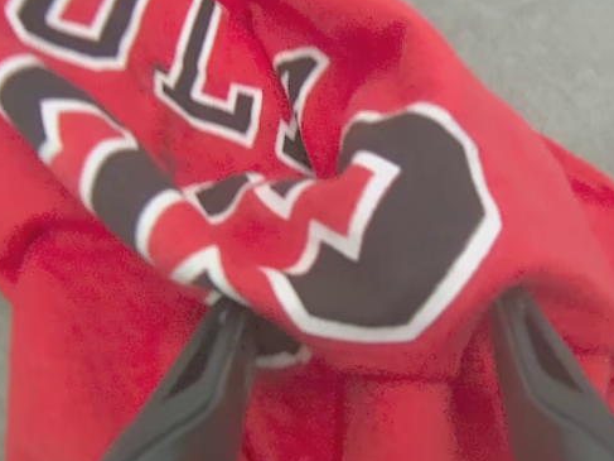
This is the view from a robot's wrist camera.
estimated depth of the surface at 64,337:
12.3 centimeters
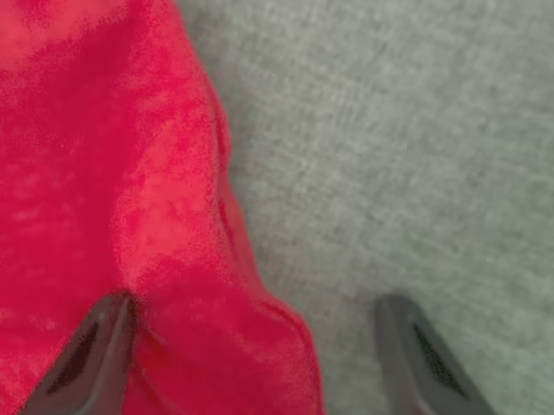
estimated depth of the surface at 472,231:
9.1 centimeters
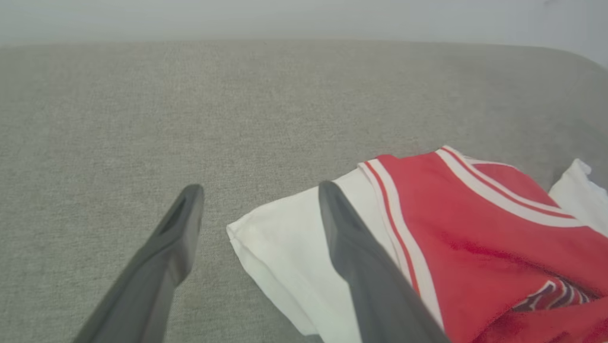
estimated depth of the surface at 289,312:
18.2 centimeters
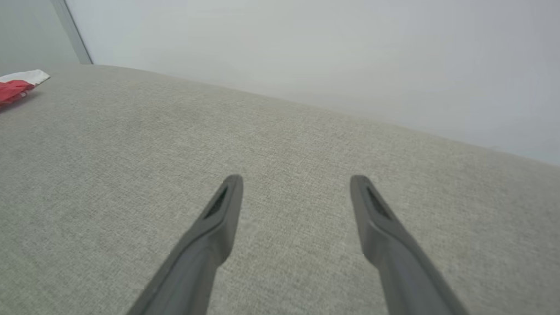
estimated depth of the surface at 52,43:
75.1 centimeters
